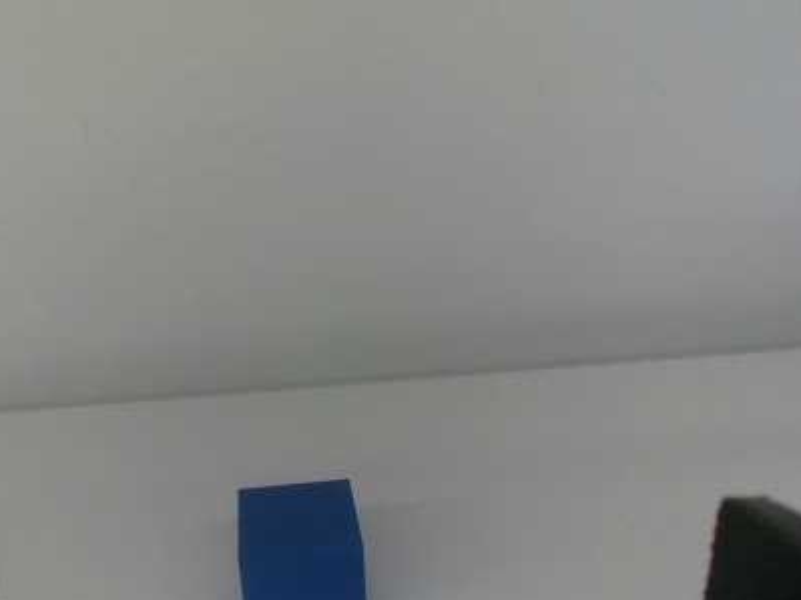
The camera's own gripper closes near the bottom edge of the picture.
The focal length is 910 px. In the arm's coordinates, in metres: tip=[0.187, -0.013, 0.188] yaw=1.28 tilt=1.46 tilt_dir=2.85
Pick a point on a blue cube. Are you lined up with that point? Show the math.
Blue cube: pixel (304, 568)
Spot straight below the gripper: below the image
Error right in the image ≈ -0.009 m
Error up in the image ≈ 0.186 m
Image right, in the arm's axes = (cos(yaw), sin(yaw)) = (cos(1.28), sin(1.28)) = (0.287, 0.958)
Image up, in the arm's axes = (-sin(yaw), cos(yaw)) = (-0.958, 0.287)
Move = error right × image right + error up × image up = -0.009 × (0.287, 0.958) + 0.186 × (-0.958, 0.287) = (-0.181, 0.045) m
New position = tip + move = (0.187, -0.013) + (-0.181, 0.045) = (0.006, 0.032) m
Distance to move = √((-0.181)² + 0.045²) = 0.187 m
Lined up (within 0.02 m)? 0.187 ≥ 0.02, so no
